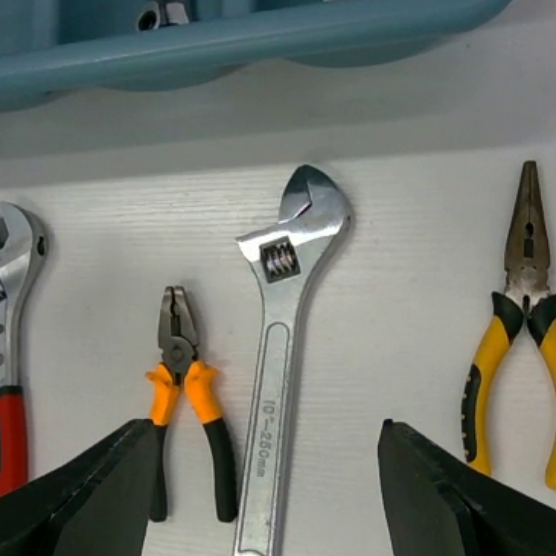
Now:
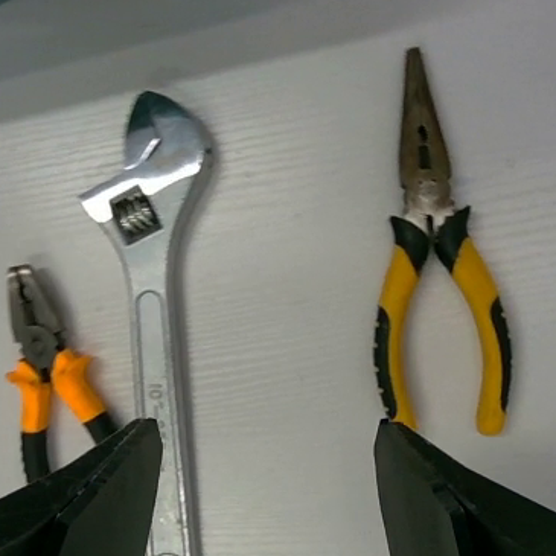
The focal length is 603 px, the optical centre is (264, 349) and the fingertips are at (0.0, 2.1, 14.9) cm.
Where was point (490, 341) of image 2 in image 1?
out of view
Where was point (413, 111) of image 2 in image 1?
[524, 211]
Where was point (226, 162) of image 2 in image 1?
[360, 229]
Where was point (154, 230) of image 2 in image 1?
[293, 274]
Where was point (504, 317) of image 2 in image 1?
out of view
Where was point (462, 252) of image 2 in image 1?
[551, 329]
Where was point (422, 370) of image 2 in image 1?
[503, 425]
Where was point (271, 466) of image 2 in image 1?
[357, 487]
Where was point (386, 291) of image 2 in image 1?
[480, 352]
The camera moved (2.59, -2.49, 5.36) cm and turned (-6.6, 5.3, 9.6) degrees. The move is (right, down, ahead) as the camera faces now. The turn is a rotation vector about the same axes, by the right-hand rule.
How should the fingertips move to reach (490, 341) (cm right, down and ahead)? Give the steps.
Match in image 1: out of view, so can't triangulate
Estimated depth: about 24.9 cm
Right of the camera = (x - centre x) * depth / focal length = (490 - 264) * 24.9 / 603 = 9.3 cm
Down from the camera = (y - centre y) * depth / focal length = (341 - 349) * 24.9 / 603 = -0.3 cm
From the fingertips = (right, down, depth) - fingertips = (9.3, -0.3, 24.9) - (0.0, 2.1, 14.9) = (9.3, -2.4, 10.0) cm
Would the fingertips close on that exact spot? no
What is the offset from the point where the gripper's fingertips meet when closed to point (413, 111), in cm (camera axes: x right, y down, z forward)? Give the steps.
Match in image 1: (524, 211)
Lens distortion: small, but there's too little parallax to triangulate reliably
Estimated depth: about 24.9 cm
Right of the camera = (x - centre x) * depth / focal length = (413 - 264) * 24.9 / 603 = 6.2 cm
Down from the camera = (y - centre y) * depth / focal length = (111 - 349) * 24.9 / 603 = -9.8 cm
From the fingertips = (right, down, depth) - fingertips = (6.2, -9.8, 24.9) - (0.0, 2.1, 14.9) = (6.2, -11.9, 10.0) cm
Would the fingertips close on that exact spot? no
